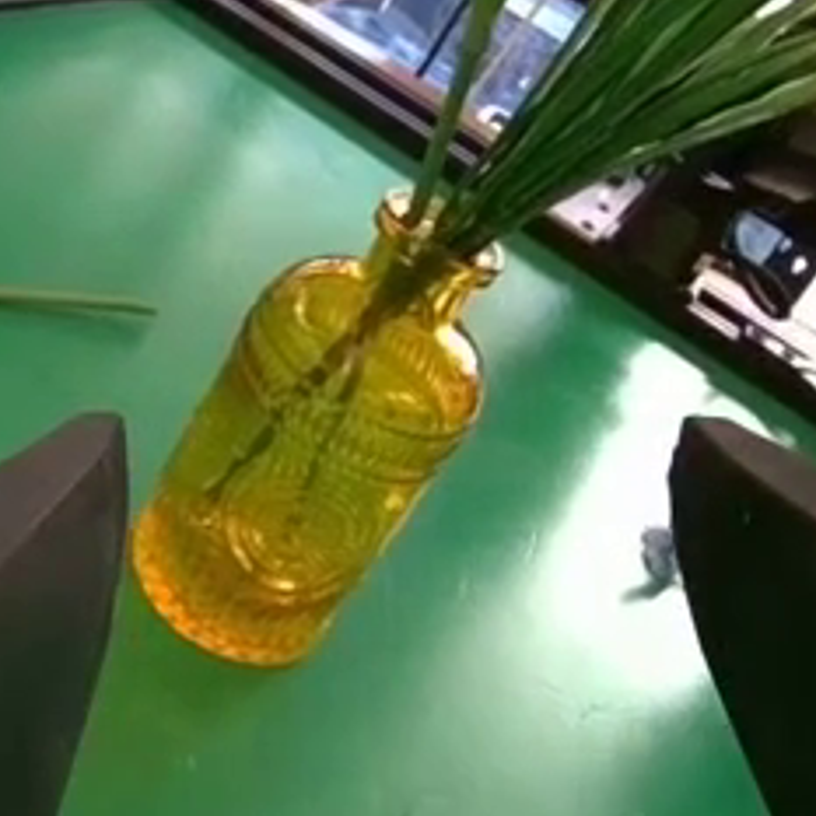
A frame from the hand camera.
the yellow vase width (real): 2.4 inches
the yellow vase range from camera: 11.4 inches
